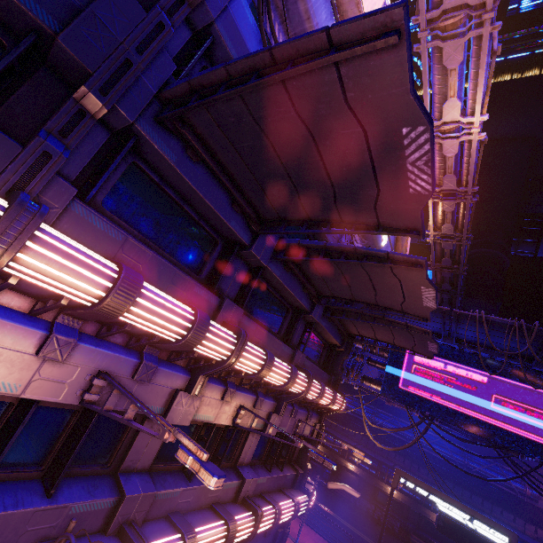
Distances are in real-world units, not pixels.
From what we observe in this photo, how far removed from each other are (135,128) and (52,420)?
5.70 m

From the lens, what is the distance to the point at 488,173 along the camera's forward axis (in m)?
62.7

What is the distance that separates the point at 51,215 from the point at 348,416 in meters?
43.9

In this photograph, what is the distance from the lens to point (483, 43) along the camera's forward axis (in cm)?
1132

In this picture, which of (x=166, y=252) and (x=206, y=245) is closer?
(x=166, y=252)

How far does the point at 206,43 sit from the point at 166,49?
3.02 feet

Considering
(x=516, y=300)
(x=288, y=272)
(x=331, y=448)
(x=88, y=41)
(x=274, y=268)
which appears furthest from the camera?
(x=516, y=300)

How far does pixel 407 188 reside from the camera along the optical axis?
4.84m

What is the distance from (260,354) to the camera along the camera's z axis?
311 inches

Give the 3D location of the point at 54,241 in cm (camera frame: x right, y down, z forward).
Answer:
(-281, -39, 362)

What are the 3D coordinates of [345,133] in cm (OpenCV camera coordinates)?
(115, -215, 442)

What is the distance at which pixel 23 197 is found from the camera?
3.27 metres

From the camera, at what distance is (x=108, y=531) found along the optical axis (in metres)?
5.85

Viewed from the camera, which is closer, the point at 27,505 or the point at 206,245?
the point at 27,505

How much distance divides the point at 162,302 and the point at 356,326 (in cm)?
1097

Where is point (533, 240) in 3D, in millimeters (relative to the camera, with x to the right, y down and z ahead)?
(56281, -6796, 62002)

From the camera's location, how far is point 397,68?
129 inches

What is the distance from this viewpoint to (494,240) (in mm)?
55570

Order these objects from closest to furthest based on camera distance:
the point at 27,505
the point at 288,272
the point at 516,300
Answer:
the point at 27,505
the point at 288,272
the point at 516,300

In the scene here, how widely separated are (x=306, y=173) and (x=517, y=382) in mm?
18239

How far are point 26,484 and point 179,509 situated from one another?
4141 millimetres

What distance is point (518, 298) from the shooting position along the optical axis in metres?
63.9

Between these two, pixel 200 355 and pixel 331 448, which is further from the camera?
pixel 331 448
